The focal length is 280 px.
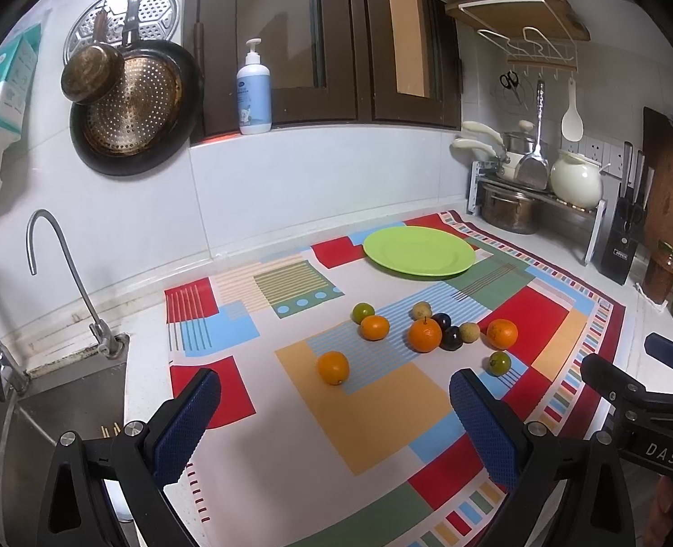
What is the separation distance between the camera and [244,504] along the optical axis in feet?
0.507

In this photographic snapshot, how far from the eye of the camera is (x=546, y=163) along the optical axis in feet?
1.665

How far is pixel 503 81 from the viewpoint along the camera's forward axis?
56.0 centimetres

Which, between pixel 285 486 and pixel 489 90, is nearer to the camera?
pixel 285 486

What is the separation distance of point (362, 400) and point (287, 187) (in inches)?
14.87

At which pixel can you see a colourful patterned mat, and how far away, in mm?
(375, 418), 230 mm

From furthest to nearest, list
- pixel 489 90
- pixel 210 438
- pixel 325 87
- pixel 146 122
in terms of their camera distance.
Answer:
pixel 489 90 → pixel 325 87 → pixel 146 122 → pixel 210 438

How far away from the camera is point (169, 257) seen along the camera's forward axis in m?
0.414

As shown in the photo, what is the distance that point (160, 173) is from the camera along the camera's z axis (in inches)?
13.88

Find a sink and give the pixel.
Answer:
[45,391]

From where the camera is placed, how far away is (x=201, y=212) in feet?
1.368

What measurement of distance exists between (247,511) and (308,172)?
50.2cm

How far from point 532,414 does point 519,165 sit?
0.610 m

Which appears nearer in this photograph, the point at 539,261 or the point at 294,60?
the point at 294,60

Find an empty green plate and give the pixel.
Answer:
(419, 252)

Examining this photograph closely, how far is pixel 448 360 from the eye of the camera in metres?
0.285

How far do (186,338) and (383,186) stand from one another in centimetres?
48.6

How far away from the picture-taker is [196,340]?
0.328 meters

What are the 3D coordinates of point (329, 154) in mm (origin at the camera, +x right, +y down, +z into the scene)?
(-13, -225, 491)

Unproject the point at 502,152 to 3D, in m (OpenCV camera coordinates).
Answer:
(0.471, -0.353, 0.638)

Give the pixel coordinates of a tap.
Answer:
(76, 279)
